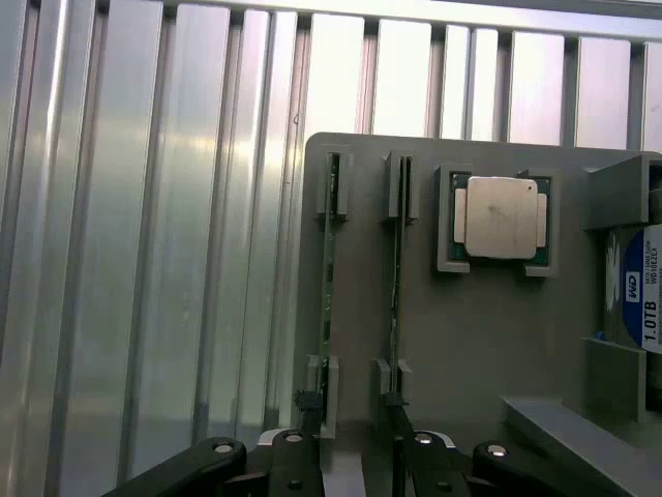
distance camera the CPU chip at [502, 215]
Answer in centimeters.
21.3cm
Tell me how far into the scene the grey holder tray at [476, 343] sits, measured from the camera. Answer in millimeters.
223mm
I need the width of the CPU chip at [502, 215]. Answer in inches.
1.9in
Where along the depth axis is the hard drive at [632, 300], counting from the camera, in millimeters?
199mm
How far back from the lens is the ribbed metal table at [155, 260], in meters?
0.229m
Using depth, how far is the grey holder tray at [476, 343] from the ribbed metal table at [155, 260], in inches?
7.3in
